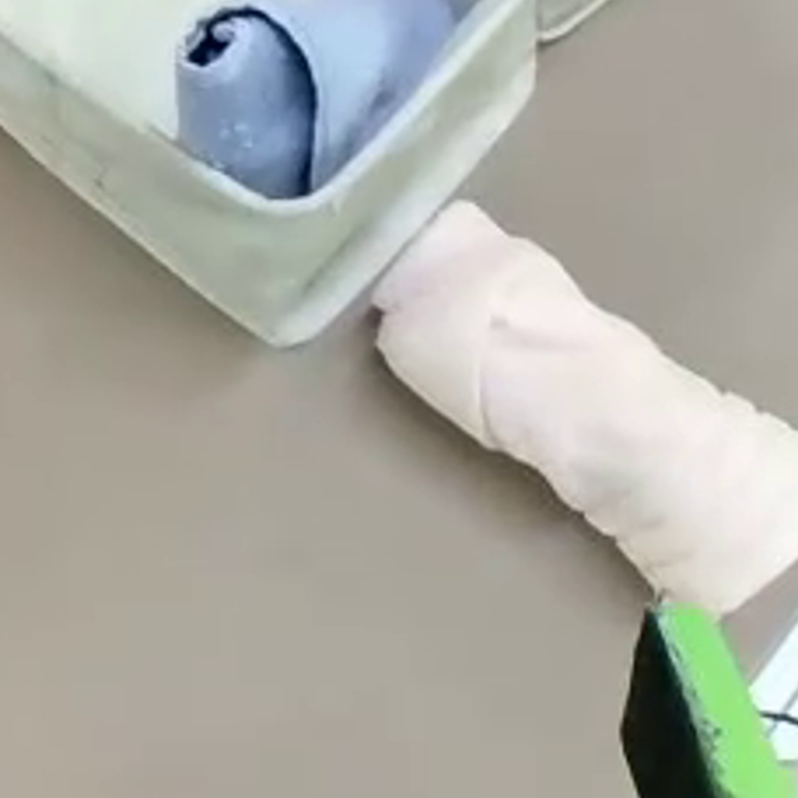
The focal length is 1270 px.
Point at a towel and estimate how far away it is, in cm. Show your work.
Location: (712, 495)
Endpoints: (548, 482), (646, 341)
Size in pixels = sqrt((646 - 548)^2 + (482 - 341)^2) = 172 px
Actual size ≈ 7.5 cm
Depth = focal length * actual size / size in pixels = 1270 * 7.5 / 172 = 55.4 cm
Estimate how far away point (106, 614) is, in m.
0.569
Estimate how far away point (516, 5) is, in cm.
53.2
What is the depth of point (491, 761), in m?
0.548
